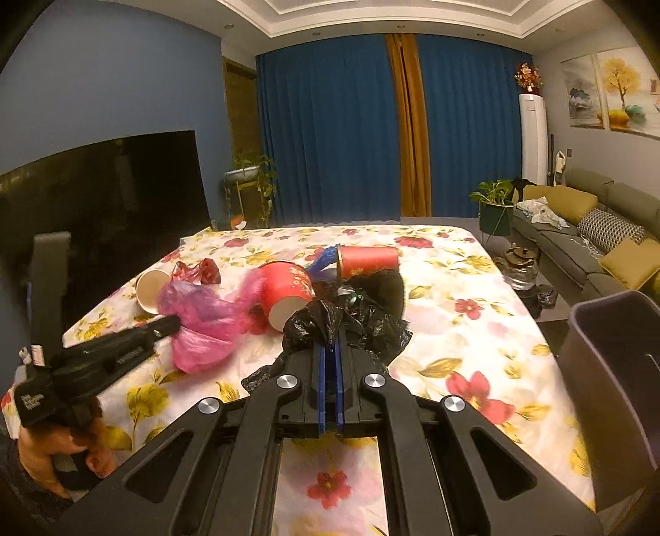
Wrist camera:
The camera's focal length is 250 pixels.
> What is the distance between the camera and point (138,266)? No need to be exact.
4 ft
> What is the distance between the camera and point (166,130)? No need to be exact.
4 ft
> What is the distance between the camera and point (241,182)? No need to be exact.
7 ft
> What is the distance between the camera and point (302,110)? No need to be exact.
9 ft
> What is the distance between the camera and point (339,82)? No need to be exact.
8 ft
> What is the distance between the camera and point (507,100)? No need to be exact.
7 ft
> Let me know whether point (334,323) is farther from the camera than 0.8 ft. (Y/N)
N
